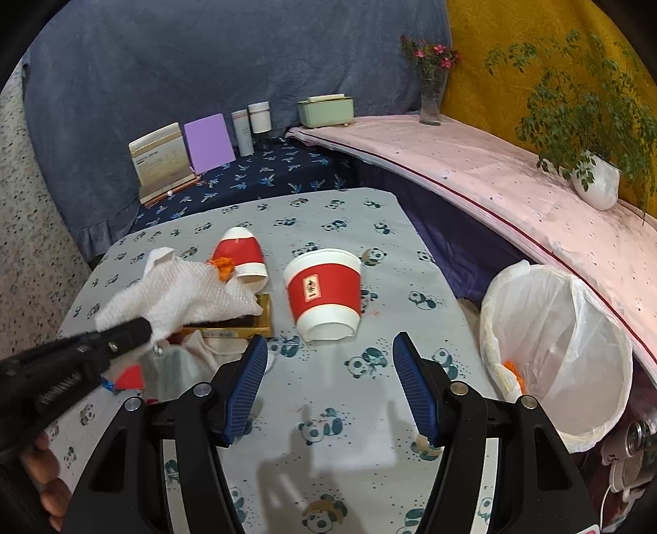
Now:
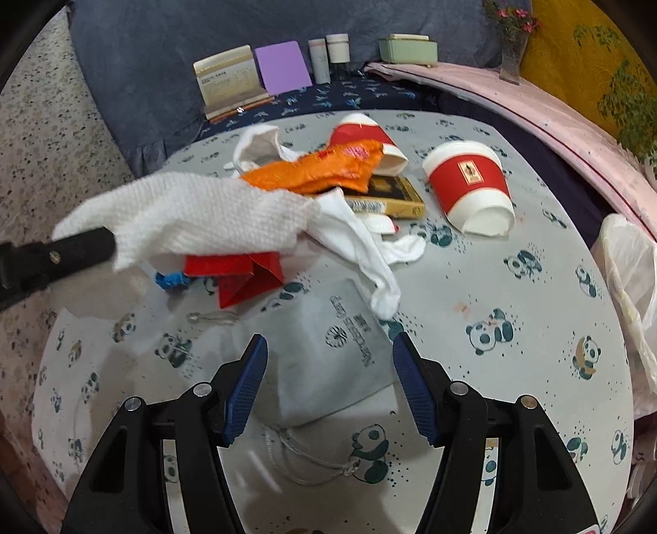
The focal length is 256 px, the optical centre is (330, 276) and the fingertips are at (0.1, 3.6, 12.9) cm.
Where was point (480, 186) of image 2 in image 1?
[316, 302]
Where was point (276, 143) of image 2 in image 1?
[175, 262]
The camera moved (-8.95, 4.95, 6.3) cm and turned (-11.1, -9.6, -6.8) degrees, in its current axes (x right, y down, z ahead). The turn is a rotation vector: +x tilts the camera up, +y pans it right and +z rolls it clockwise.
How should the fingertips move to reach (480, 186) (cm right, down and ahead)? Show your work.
Same point in image 1: (316, 302)
Lens distortion: too large to triangulate
Depth ~ 16.1 cm
Right of the camera ~ 11.4 cm
Down from the camera ~ -6.8 cm
Offset = (right, down, depth) - fingertips = (11.4, -6.8, 16.1) - (0.1, 3.6, 12.9) = (11.3, -10.4, 3.2) cm
Between the fingers? no
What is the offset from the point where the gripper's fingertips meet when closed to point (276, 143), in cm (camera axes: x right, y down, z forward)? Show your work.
Same point in image 1: (175, 262)
Lens distortion: too large to triangulate
Depth ~ 24.8 cm
Right of the camera ~ -5.9 cm
Down from the camera ~ -14.5 cm
Offset = (right, down, depth) - fingertips = (-5.9, -14.5, 24.8) - (0.1, 3.6, 12.9) = (-6.0, -18.1, 11.9) cm
Between the fingers? no
